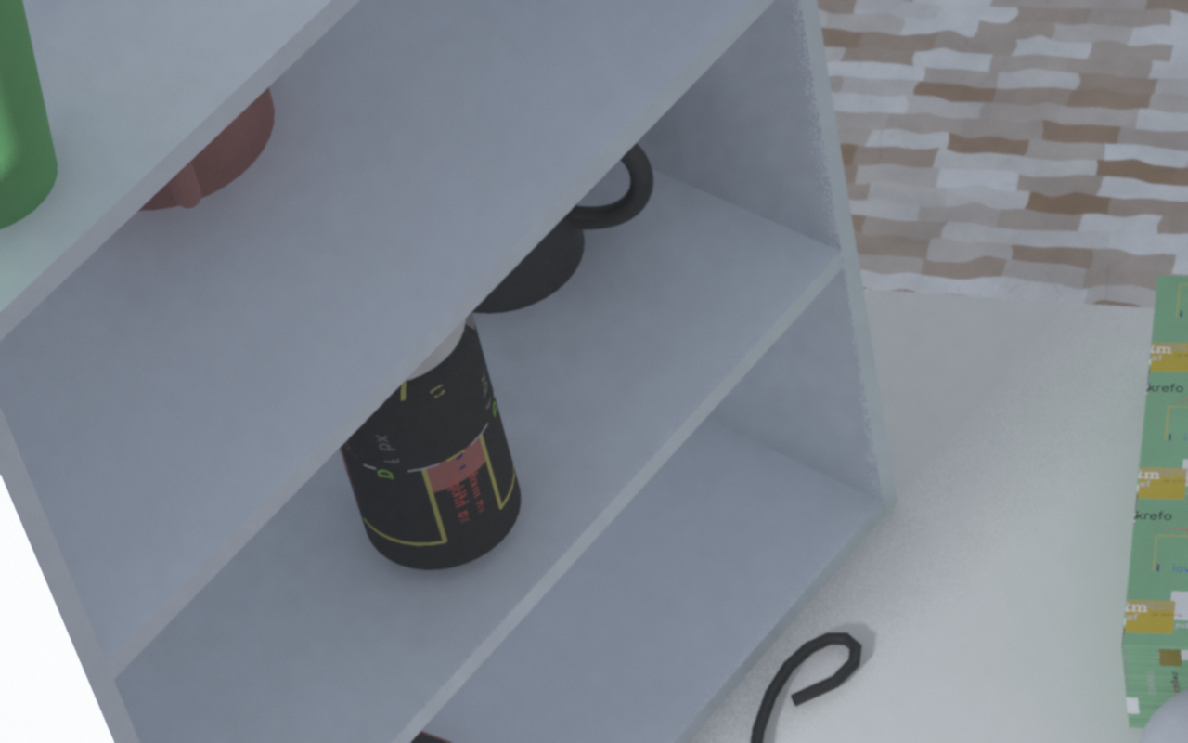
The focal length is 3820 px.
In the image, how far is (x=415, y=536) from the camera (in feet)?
4.91

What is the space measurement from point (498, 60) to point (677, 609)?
0.33 metres

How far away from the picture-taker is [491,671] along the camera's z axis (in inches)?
66.49

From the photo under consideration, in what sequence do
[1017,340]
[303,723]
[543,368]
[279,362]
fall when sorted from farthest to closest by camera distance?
1. [1017,340]
2. [543,368]
3. [303,723]
4. [279,362]

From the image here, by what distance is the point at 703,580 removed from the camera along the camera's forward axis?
1705mm

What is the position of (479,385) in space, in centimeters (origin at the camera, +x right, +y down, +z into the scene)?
(-4.4, 0.6, 146.2)

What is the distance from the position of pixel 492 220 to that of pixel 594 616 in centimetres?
33.5

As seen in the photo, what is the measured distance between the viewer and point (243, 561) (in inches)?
60.52

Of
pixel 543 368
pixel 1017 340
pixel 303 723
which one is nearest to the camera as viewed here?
pixel 303 723

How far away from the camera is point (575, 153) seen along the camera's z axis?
142.8 centimetres

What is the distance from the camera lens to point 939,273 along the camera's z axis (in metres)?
3.10

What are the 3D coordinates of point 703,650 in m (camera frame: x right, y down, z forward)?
(0.048, 0.123, 1.678)

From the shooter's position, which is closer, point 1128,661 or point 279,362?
point 279,362

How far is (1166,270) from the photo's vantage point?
10.032 ft

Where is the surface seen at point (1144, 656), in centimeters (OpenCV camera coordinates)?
(22.9, 11.8, 158.5)

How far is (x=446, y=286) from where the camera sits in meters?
1.39

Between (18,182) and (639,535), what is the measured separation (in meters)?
0.58

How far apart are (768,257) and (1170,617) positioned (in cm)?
22.5

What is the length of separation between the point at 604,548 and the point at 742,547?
6.3 cm

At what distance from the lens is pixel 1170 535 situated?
1.62 meters

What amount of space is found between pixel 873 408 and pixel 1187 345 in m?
0.14

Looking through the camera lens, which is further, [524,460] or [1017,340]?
[1017,340]
